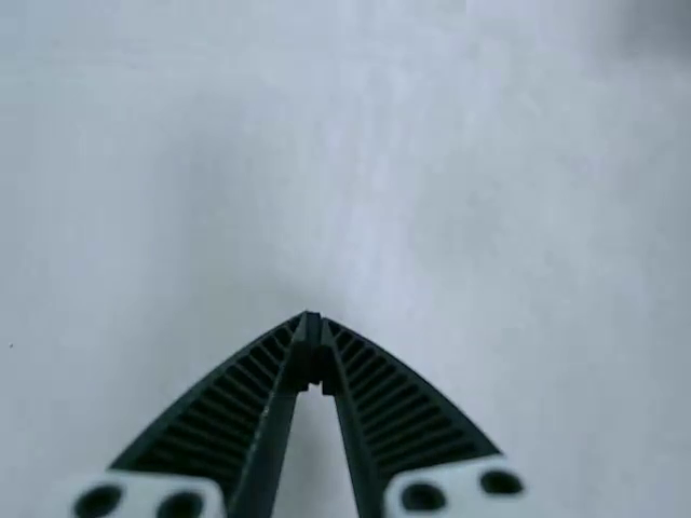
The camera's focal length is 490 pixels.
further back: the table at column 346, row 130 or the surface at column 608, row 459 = table at column 346, row 130
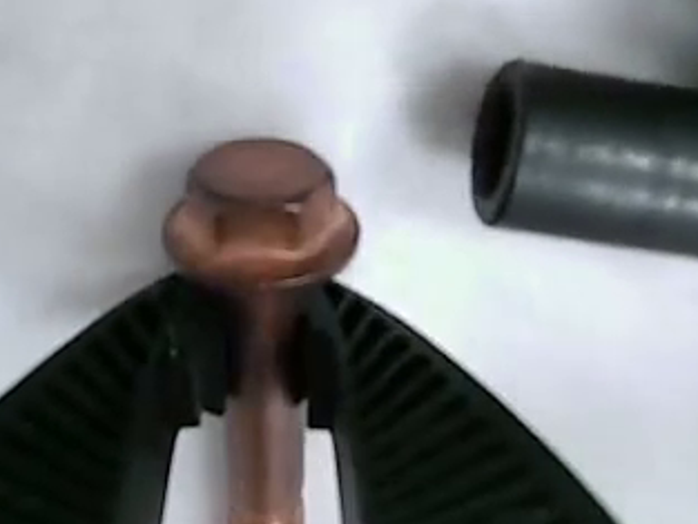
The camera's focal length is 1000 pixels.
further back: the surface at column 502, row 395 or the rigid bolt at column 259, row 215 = surface at column 502, row 395
